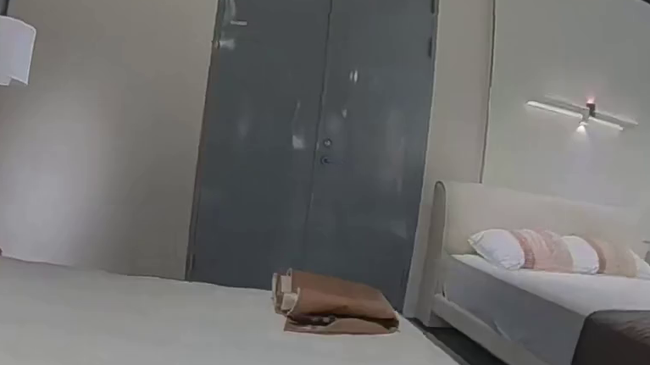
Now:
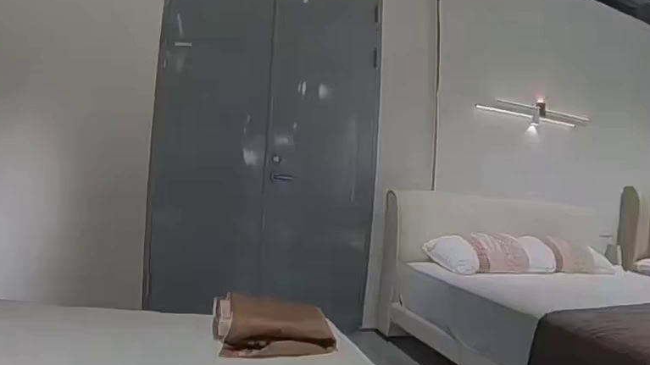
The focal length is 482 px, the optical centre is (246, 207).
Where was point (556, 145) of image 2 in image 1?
[604, 146]
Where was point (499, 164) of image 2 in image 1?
[547, 162]
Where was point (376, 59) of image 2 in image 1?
[431, 49]
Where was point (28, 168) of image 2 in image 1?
[77, 140]
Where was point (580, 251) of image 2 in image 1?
[622, 254]
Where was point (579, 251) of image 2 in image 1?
[621, 254]
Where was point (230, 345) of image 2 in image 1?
[294, 320]
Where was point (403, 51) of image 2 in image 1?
[458, 42]
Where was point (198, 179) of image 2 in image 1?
[248, 159]
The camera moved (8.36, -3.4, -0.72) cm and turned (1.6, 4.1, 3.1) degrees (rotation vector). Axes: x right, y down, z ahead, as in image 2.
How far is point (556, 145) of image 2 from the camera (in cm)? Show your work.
In image 1: (604, 146)
Lens distortion: too large to triangulate
Depth ~ 328.1 cm
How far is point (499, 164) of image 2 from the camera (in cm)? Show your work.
In image 1: (547, 162)
Lens distortion: too large to triangulate
Depth ~ 322.6 cm
